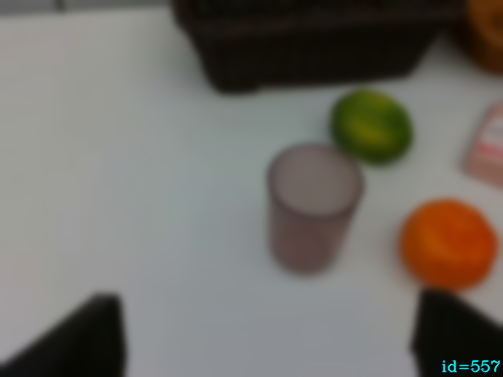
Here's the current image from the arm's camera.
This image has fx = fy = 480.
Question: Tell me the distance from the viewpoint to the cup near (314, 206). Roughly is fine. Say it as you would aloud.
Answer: fourteen inches

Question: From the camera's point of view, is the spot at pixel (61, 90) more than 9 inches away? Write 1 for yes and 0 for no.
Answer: 1

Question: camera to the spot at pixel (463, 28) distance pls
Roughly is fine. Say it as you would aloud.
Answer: twenty-two inches

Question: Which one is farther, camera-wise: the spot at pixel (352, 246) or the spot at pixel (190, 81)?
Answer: the spot at pixel (190, 81)

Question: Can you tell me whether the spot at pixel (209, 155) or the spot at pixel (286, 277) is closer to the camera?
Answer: the spot at pixel (286, 277)

